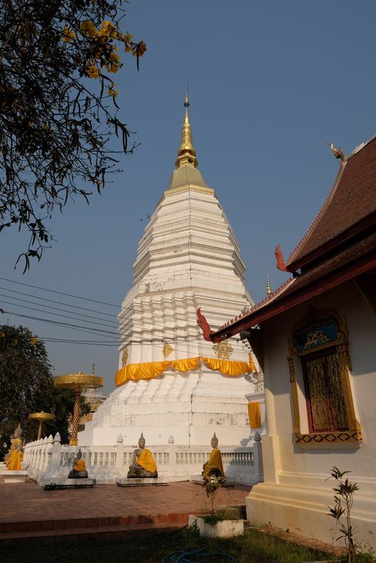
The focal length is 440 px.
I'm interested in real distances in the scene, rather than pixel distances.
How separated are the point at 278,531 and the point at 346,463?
148 cm

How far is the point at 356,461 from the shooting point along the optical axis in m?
5.39

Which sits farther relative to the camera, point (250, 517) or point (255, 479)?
point (255, 479)

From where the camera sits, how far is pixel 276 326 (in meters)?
7.36

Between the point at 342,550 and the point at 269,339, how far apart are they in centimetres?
330

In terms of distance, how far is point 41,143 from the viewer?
3875mm

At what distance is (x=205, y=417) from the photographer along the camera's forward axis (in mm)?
16453

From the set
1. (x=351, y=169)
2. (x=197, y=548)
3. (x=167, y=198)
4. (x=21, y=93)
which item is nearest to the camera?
(x=21, y=93)

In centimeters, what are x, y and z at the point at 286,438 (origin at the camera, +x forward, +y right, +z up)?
(671, 151, -241)

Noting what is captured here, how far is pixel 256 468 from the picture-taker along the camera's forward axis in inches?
464

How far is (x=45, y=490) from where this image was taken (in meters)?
11.1

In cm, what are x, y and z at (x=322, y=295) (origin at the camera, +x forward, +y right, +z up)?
(635, 196, -20)

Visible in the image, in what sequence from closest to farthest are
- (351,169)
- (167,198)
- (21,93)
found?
(21,93), (351,169), (167,198)

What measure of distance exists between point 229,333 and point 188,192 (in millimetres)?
19095

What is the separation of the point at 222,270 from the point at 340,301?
54.4ft

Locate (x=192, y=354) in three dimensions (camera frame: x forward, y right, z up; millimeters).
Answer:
(19016, 208, -3187)

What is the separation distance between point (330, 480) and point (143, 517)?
302 centimetres

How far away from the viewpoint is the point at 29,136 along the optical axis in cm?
380

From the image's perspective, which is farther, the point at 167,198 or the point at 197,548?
the point at 167,198

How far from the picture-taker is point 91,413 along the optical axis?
45.3m

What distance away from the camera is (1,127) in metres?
3.62

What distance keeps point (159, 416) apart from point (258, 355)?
33.5 ft

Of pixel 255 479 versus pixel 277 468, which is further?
pixel 255 479
